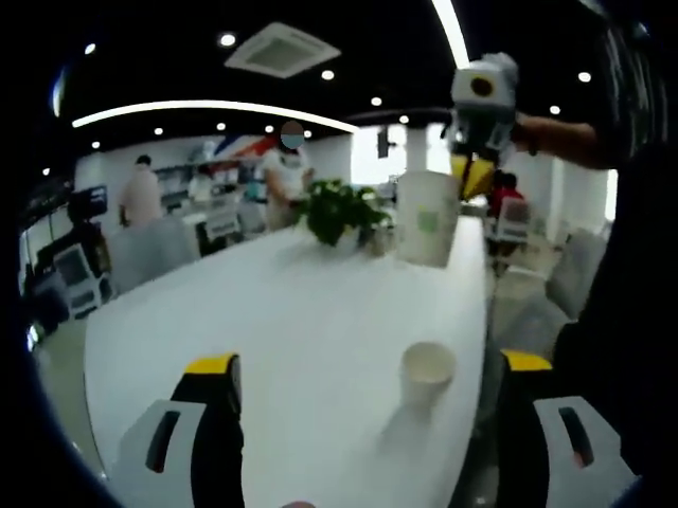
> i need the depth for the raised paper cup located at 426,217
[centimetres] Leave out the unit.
18.4
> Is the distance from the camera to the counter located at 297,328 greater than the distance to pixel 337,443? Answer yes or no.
yes
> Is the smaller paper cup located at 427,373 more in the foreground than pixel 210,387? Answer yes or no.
no
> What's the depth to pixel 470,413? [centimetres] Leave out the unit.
26.2
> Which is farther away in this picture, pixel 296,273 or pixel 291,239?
pixel 291,239
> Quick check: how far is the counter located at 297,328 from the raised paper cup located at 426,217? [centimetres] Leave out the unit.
41.0
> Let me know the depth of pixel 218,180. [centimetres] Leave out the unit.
407.8
